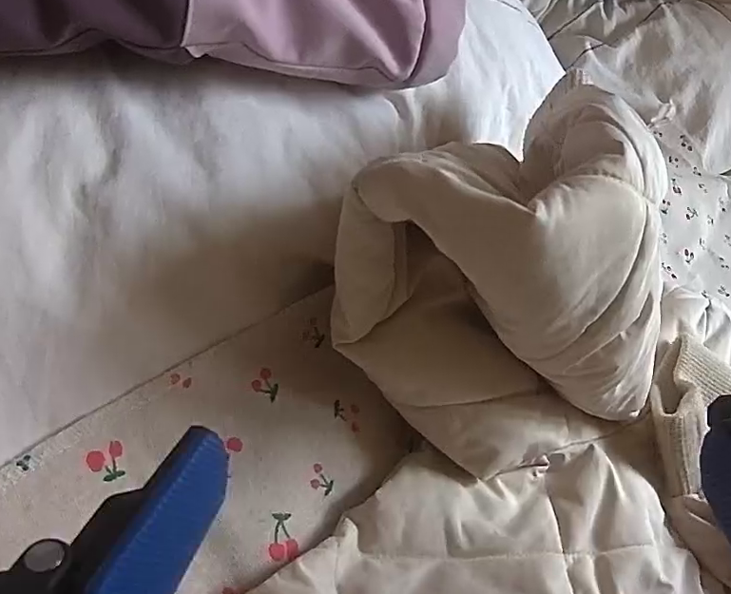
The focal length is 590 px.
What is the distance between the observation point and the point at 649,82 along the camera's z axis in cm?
50.5

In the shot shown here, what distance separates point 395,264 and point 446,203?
0.033 metres

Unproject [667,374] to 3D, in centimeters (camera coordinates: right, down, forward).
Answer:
(13.5, 3.7, 23.8)

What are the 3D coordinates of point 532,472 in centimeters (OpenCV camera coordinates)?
(6.3, 6.8, 21.2)

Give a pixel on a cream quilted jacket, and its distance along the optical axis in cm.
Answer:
(462,584), 17.2 cm

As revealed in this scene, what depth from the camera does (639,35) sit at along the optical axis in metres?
0.518

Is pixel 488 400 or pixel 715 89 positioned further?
pixel 715 89

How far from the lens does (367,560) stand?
169mm

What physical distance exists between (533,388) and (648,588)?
0.309 ft

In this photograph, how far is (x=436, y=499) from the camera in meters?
0.188

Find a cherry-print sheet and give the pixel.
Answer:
(101, 488)

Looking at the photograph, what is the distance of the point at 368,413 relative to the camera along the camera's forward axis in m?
0.199

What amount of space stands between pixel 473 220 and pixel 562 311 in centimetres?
3.7

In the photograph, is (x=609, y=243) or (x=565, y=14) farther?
(x=565, y=14)

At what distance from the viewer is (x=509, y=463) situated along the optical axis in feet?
0.652

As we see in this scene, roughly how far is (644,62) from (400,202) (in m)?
0.503

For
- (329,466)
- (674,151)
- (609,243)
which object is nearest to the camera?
(609,243)

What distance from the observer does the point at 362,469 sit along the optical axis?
0.624 ft

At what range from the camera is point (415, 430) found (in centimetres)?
20.7
